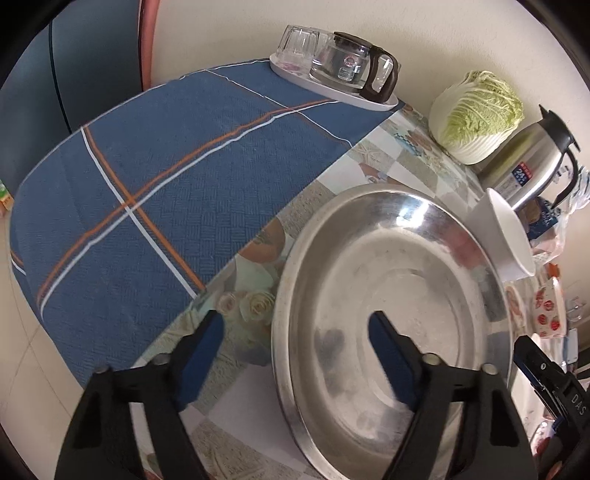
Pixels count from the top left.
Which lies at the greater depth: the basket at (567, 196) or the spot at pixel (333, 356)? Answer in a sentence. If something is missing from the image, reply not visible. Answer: not visible
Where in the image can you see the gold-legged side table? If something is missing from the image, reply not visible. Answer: not visible
